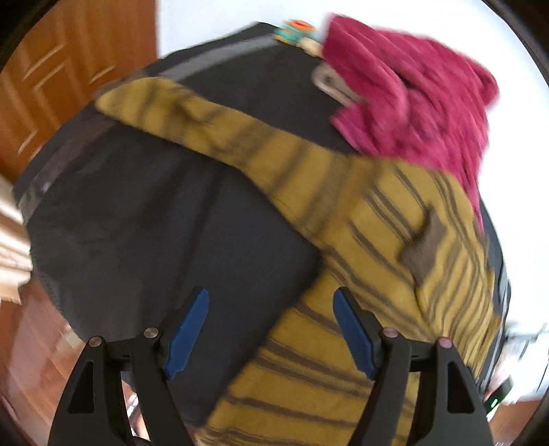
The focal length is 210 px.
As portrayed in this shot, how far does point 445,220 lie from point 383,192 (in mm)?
111

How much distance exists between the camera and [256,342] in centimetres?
17.5

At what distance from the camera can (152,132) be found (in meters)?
0.21

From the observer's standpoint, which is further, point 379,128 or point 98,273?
point 379,128

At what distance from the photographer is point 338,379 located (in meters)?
0.16

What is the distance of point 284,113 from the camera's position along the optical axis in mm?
257

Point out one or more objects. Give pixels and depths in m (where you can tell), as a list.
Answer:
- sweater (394, 233): 0.185 m
- bare table cover (154, 223): 0.186 m
- wooden door (61, 69)

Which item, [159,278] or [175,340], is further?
[159,278]

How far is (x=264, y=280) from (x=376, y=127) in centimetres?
23.1

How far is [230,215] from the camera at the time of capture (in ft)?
0.67

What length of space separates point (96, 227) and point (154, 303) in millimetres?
107

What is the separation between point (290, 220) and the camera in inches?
8.32

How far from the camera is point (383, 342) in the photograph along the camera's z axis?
0.07 meters

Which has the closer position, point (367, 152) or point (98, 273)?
point (98, 273)

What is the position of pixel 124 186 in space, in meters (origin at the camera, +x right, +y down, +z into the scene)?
(-0.164, -0.049, 0.188)

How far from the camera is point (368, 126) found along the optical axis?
0.24 meters

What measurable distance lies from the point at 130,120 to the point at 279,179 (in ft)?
0.68

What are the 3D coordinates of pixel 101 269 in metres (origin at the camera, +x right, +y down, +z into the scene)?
(-0.175, 0.039, 0.160)
